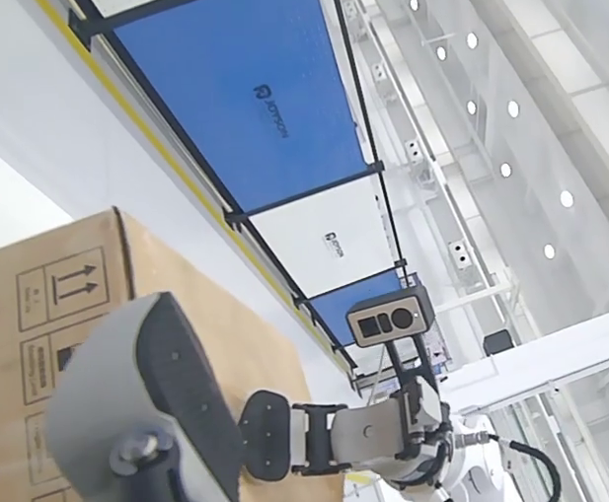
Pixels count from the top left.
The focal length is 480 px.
Question: How far from the camera would you say the spot at pixel (342, 287) is (meters)? Number only.
Answer: 4.77

Question: I'd like the distance from the camera to the spot at pixel (195, 127). Answer in meters. Number only.
Answer: 2.99

Question: What's the as-the-crow-flies distance from the spot at pixel (195, 127) to the spot at pixel (589, 98) (meters)? Number only.
Answer: 4.43

Question: Depth reading at the spot at pixel (589, 98) (meters)? Number only.
Answer: 5.00

Question: I'm checking: the spot at pixel (317, 311) further than 2.3m from the camera?
Answer: Yes

